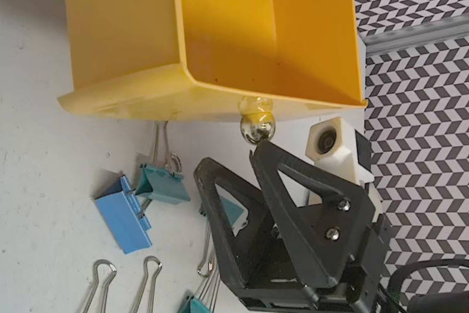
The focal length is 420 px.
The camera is 0.280 m above the table.
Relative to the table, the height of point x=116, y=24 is 0.140 m.
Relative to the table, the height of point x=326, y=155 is 0.158 m.
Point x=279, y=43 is 0.108 m above the table.
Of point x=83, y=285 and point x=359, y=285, point x=83, y=285 is lower.
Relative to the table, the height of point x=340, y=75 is 0.160 m.
